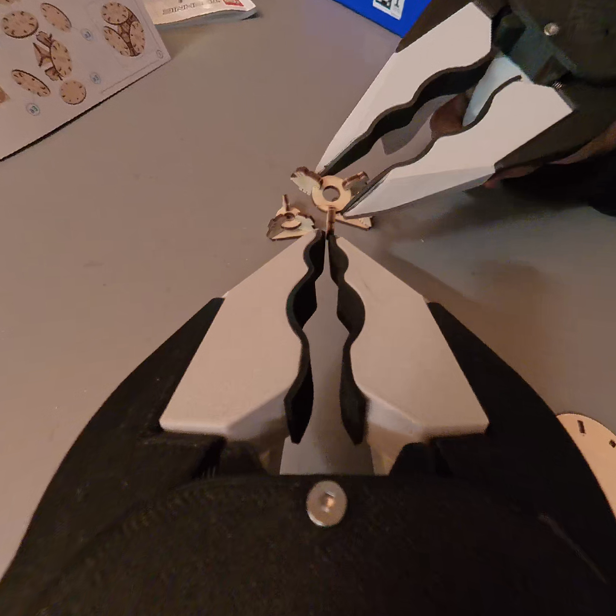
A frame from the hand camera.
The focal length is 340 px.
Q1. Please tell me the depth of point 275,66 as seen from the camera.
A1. 12.2 in

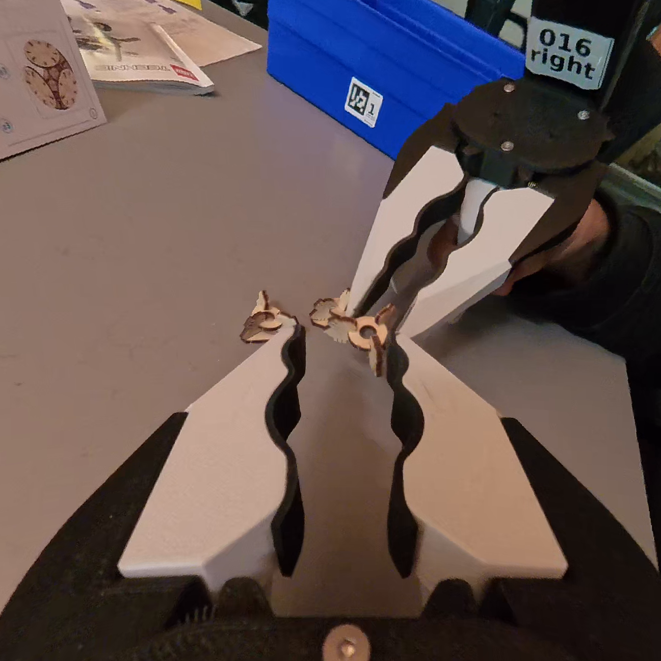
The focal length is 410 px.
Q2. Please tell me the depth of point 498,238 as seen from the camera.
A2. 7.2 in

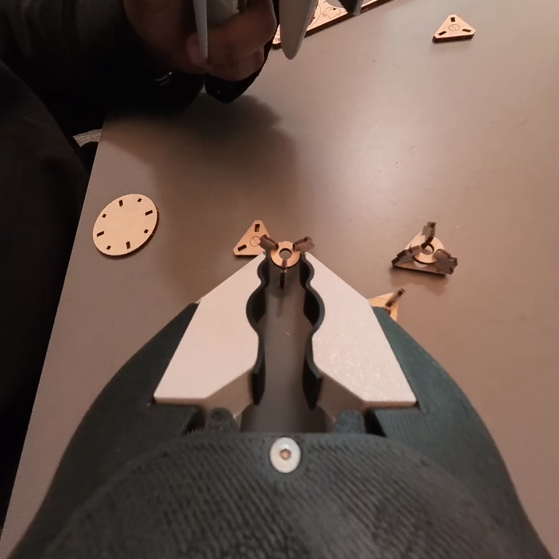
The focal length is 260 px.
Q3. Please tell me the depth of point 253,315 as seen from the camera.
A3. 4.0 in

